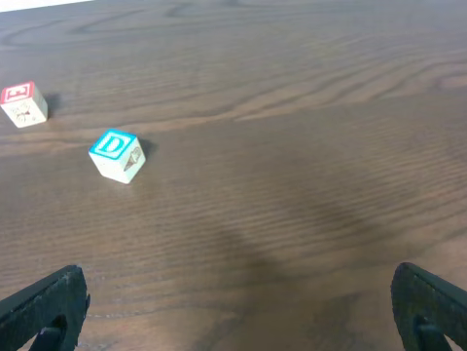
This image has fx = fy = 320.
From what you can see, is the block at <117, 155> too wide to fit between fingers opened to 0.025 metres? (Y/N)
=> Y.
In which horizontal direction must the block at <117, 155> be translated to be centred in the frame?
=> right
